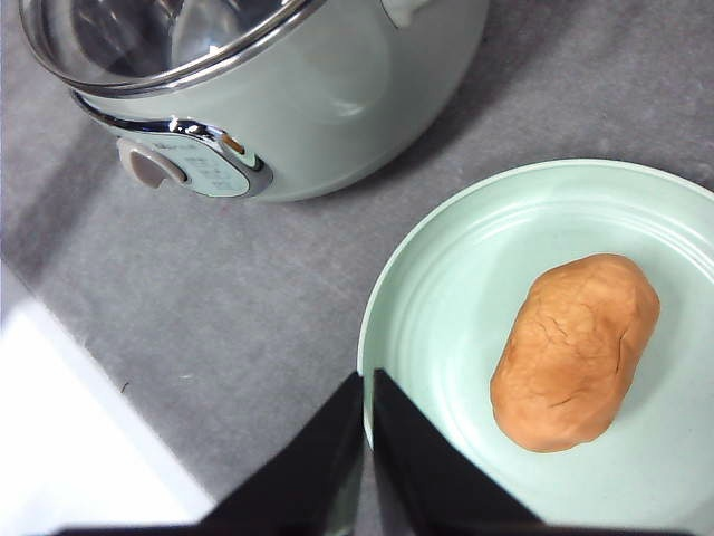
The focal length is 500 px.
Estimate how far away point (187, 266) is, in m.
0.36
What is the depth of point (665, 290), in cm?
24.1
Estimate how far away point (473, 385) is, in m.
0.26
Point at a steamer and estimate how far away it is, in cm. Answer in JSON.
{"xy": [324, 101], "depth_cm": 23.7}
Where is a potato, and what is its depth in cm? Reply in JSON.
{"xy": [575, 352], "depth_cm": 19.8}
